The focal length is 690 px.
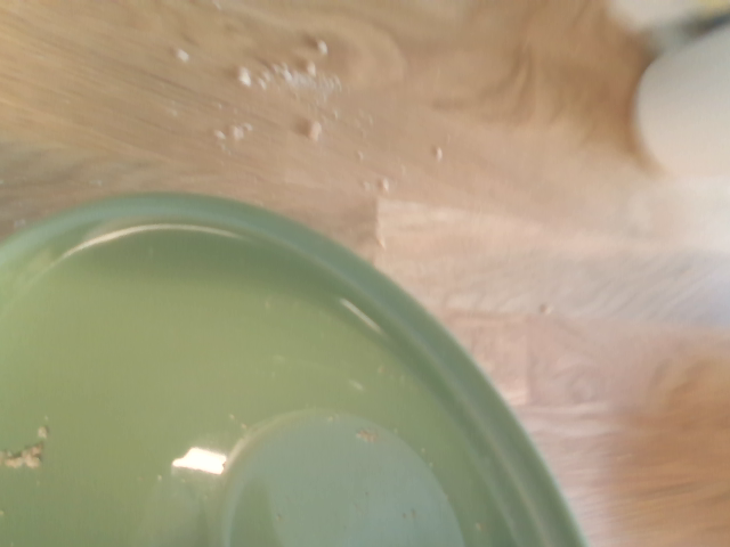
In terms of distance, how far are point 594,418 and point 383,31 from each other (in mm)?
237

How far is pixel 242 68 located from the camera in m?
0.293

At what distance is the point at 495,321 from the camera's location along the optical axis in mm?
359

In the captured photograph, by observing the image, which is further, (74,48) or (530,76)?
(530,76)

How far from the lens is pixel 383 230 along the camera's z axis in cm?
32.7

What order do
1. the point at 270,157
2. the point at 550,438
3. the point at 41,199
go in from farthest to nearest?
the point at 550,438, the point at 270,157, the point at 41,199

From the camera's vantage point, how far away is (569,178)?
0.392 m

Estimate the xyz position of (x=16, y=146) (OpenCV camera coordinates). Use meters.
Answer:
(-0.124, -0.043, 0.247)

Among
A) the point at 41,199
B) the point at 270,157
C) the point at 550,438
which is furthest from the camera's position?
the point at 550,438

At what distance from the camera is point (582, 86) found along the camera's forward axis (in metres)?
0.401

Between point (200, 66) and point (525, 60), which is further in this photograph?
point (525, 60)

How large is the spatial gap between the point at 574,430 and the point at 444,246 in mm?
130

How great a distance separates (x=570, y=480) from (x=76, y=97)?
1.002 ft

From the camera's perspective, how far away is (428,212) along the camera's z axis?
0.341m

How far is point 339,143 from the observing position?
316 millimetres

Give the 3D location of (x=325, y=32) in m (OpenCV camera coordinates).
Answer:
(-0.019, -0.106, 0.315)

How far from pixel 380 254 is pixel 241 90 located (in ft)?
0.316

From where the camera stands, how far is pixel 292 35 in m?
0.306

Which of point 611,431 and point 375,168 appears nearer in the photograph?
point 375,168

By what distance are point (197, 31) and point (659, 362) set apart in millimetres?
319

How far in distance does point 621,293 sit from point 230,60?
25.7 cm

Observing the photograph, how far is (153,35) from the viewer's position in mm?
274

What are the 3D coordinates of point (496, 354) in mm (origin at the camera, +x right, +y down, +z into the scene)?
(67, 46, 358)
